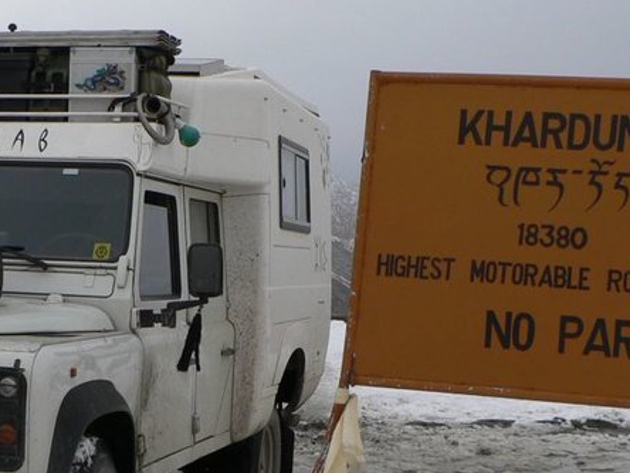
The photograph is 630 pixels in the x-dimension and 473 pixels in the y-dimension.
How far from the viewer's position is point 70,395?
16.2 feet

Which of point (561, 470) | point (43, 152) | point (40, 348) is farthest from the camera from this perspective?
point (561, 470)

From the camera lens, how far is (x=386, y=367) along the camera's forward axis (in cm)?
532

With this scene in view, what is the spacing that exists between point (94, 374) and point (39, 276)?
853 millimetres

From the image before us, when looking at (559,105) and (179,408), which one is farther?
(179,408)

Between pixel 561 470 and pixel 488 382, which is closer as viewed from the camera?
pixel 488 382

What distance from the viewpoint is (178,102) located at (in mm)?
6920

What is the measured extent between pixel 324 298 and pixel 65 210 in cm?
434

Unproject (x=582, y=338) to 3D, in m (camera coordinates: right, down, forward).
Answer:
(1.08, 0.42, 5.29)

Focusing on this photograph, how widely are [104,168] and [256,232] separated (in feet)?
5.48

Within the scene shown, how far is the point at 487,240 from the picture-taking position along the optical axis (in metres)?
5.37

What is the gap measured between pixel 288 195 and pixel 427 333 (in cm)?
331

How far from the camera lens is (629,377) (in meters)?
5.25

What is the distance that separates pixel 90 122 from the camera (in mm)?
6339

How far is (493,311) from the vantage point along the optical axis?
5.32m

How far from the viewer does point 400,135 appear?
212 inches

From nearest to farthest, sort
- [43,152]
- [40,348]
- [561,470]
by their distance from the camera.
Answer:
[40,348] < [43,152] < [561,470]

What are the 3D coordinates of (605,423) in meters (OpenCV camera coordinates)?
(2.98, 1.94, 13.47)

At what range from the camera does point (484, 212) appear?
17.7 ft

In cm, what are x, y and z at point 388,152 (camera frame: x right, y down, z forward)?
(30, -34, 537)

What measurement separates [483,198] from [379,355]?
77 centimetres

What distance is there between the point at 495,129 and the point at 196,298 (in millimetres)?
2010

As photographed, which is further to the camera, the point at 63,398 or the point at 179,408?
the point at 179,408
